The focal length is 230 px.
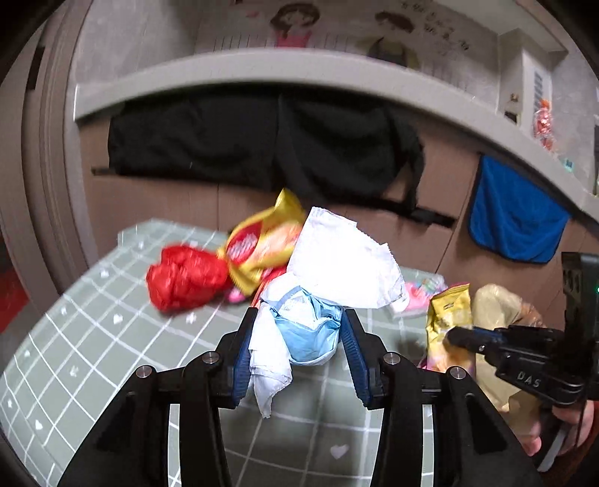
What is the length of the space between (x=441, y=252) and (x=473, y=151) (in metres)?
0.20

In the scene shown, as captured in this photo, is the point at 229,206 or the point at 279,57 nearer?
the point at 279,57

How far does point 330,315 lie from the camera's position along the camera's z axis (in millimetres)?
118

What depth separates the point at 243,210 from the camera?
0.41 meters

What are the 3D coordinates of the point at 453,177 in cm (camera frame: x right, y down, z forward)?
(25.8, -12.6, 31.1)

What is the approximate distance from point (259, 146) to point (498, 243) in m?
0.48

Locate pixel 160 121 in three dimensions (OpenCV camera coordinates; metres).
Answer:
(-0.263, -0.247, 0.323)

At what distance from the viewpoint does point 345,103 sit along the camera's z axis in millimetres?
286

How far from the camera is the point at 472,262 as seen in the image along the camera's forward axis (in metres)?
0.38

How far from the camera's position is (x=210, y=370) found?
0.221 ft

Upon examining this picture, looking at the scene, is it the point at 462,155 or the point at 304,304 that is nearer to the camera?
the point at 304,304

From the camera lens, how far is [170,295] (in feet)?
0.72

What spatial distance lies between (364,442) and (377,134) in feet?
1.23

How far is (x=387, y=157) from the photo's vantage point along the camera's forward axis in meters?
0.31

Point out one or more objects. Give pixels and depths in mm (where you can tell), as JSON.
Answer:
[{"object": "red crumpled wrapper", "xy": [183, 277], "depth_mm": 225}, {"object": "blue towel", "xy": [516, 221]}, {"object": "yellow-red packet", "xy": [261, 243], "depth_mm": 245}]

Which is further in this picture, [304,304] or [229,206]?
[229,206]

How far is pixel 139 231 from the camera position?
0.38 metres

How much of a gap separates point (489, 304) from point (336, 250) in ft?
1.30
